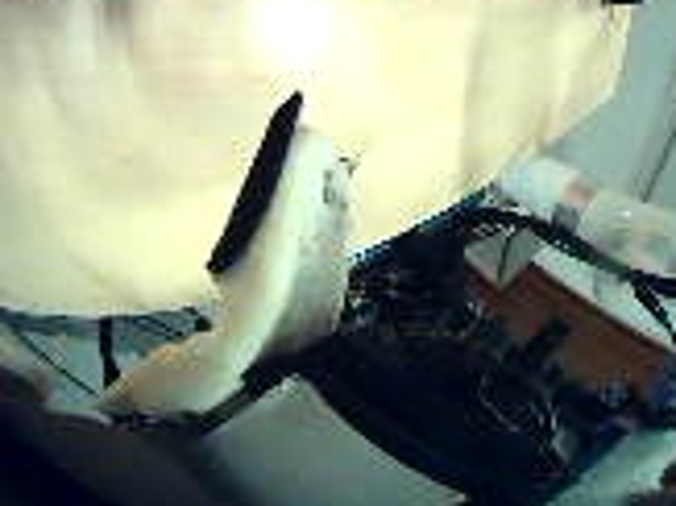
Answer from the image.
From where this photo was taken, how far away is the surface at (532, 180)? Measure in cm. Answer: 46 cm
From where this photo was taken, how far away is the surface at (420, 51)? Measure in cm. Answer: 22 cm
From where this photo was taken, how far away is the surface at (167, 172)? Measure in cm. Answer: 23 cm
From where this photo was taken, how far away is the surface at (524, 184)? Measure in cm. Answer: 47 cm
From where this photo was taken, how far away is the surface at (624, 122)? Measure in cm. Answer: 88 cm
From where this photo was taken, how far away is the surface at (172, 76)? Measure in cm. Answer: 17 cm
